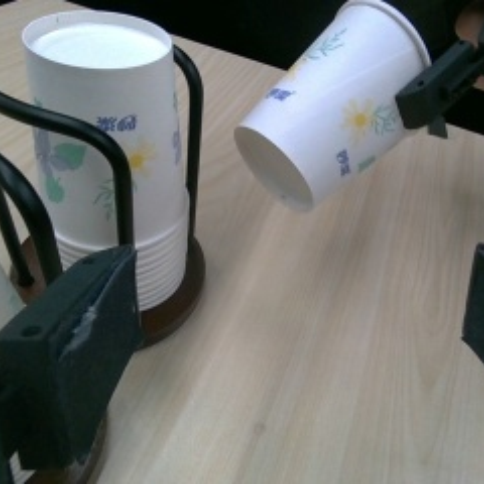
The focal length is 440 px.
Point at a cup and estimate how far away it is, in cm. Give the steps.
Position in the image: (321, 126)
Edge pixels: (270, 191), (412, 29)
Span in pixels = √((412 - 270)² + (191 - 29)²) = 215 px
Physical span ≈ 9.9 cm
Depth = focal length · physical span / span in pixels = 440 · 9.9 / 215 = 20.3 cm
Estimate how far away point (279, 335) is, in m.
0.253
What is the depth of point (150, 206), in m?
0.190
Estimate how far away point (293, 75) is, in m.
0.200
